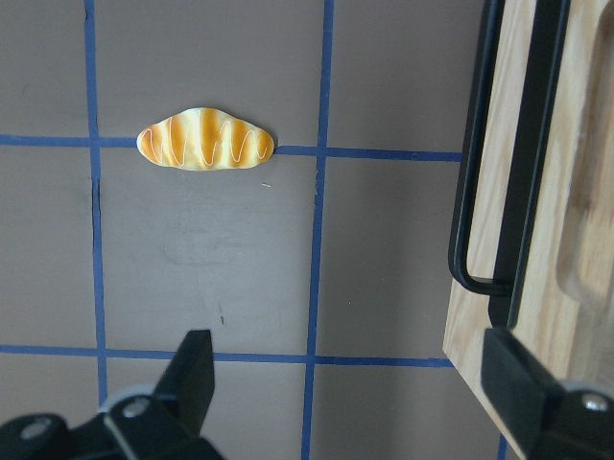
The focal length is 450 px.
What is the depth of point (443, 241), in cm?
45.0
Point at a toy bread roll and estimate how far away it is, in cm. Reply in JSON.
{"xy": [199, 139], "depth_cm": 39.3}
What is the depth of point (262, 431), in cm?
48.4
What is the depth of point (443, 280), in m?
0.46
